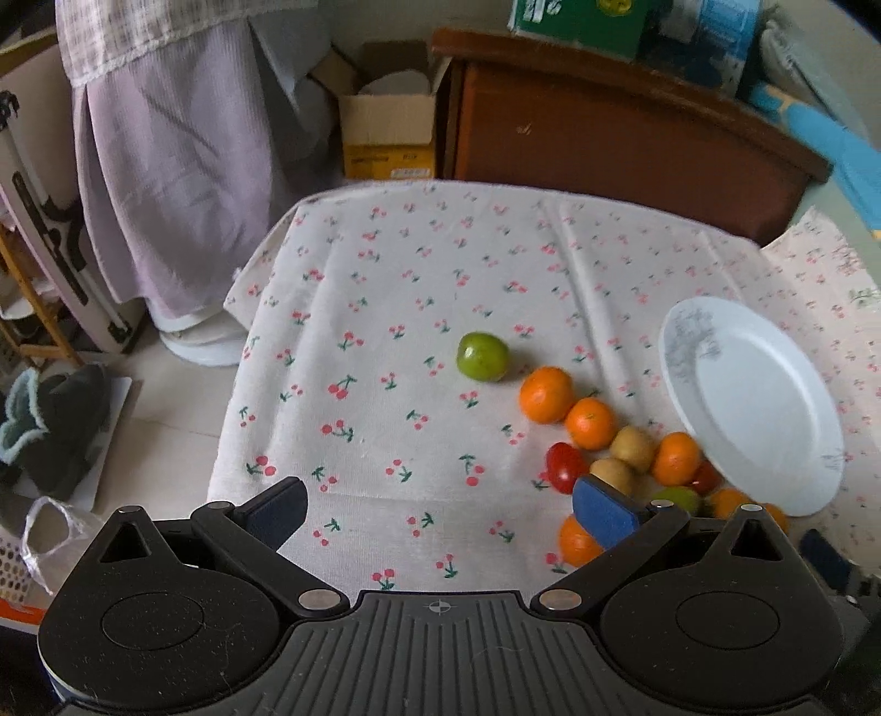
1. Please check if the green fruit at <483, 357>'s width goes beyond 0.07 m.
Nope
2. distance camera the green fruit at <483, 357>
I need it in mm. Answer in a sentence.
The distance between the lens and the green fruit at <483, 357> is 229 mm.
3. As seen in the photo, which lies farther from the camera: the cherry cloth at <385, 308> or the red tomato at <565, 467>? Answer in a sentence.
Depth comparison of the cherry cloth at <385, 308> and the red tomato at <565, 467>: the farther is the cherry cloth.
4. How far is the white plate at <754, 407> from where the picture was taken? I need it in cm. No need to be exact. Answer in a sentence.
The white plate at <754, 407> has a depth from the camera of 24 cm.
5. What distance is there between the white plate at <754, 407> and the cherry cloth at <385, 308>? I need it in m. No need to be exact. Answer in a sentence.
From the white plate at <754, 407> to the cherry cloth at <385, 308> it is 0.28 m.
